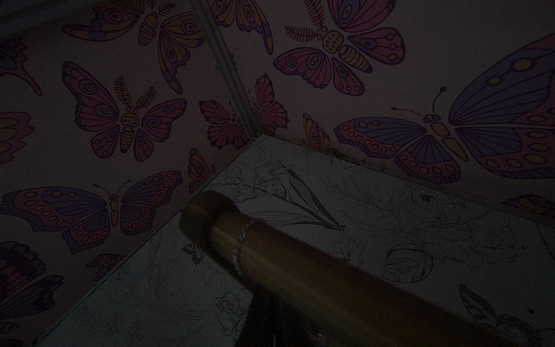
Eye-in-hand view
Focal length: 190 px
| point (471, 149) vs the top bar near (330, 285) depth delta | 22.3cm |
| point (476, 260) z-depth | 23.8cm |
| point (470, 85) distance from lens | 23.4cm |
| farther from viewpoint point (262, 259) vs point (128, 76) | Point (128, 76) |
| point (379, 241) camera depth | 28.7cm |
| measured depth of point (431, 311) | 4.1cm |
